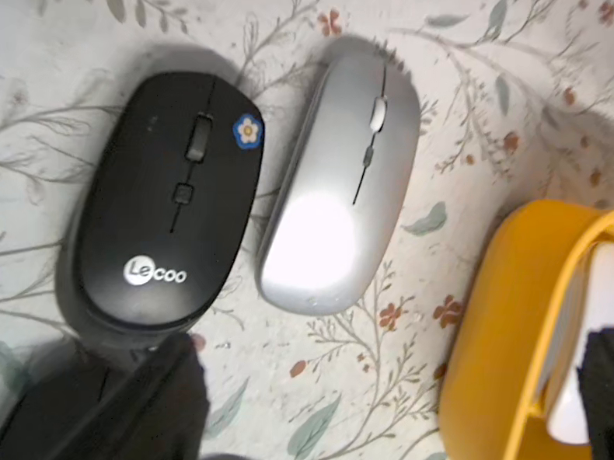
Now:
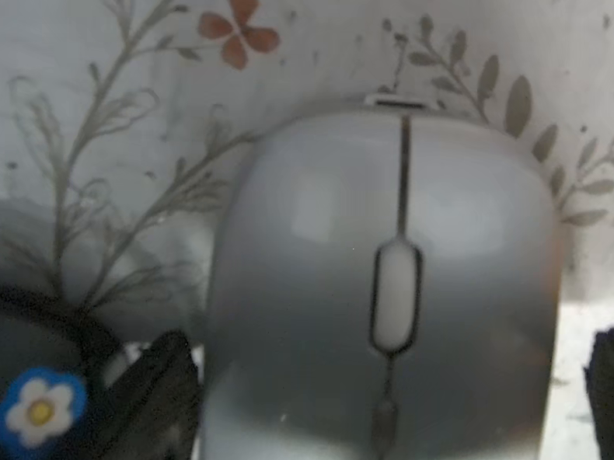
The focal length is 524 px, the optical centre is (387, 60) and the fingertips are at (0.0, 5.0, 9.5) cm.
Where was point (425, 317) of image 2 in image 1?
[386, 123]
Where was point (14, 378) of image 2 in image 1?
[241, 115]
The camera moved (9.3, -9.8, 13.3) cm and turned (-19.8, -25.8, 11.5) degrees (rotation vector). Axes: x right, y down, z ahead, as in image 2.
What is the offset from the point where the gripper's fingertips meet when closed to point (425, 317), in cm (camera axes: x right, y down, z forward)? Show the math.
In image 1: (386, 123)
Lens distortion: small
Without the rotation = (386, 123) rotated by (19.8, 25.8, -11.5) degrees = (638, -94)
Disparity in y = -94 - 317 = -411 px
Pixels from centre = -94 - 60 = -154 px
Depth = (focal length · move down - pixels from centre · move ahead) / disparity = (524 · (-9.8) - (-154) · 13.3) / (-411) = (-5135.2 - (-2048.2)) / (-411) = -3087 / (-411) = 7.5 cm
Right of the camera ≈ 0.5 cm
Down from the camera ≈ 3.5 cm
From the fingertips = (right, down, depth) - fingertips = (0.5, 3.5, 7.5) - (0.0, 5.0, 9.5) = (0.5, -1.5, -2.0) cm
Between the fingers? no
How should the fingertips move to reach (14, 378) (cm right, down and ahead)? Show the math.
In image 1: (241, 115)
Lens distortion: small
Without the rotation = (241, 115) rotated by (19.8, 25.8, -11.5) degrees = (477, -66)
Disparity in x = 477 - 14 = 463 px
Pixels from centre = 477 - 387 = 90 px
Depth = (focal length · move right - pixels from centre · move ahead) / disparity = (524 · 9.3 - 90 · 13.3) / 463 = (4873.2 - 1197) / 463 = 3676.2 / 463 = 7.9 cm
Right of the camera ≈ -5.7 cm
Down from the camera ≈ 4.5 cm
From the fingertips = (right, down, depth) - fingertips = (-5.7, 4.5, 7.9) - (0.0, 5.0, 9.5) = (-5.7, -0.5, -1.6) cm
Between the fingers? no
